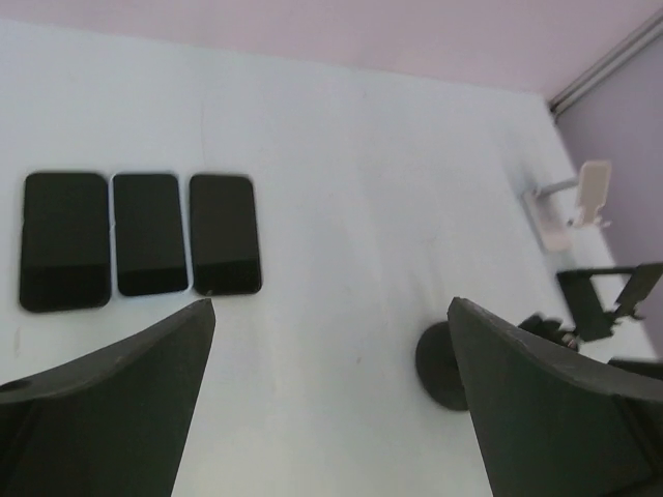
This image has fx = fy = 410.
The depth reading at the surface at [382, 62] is sixty-five centimetres.
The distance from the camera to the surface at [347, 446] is forty-four centimetres.
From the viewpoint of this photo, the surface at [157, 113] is fifty centimetres away.
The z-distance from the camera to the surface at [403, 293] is fifty-three centimetres.
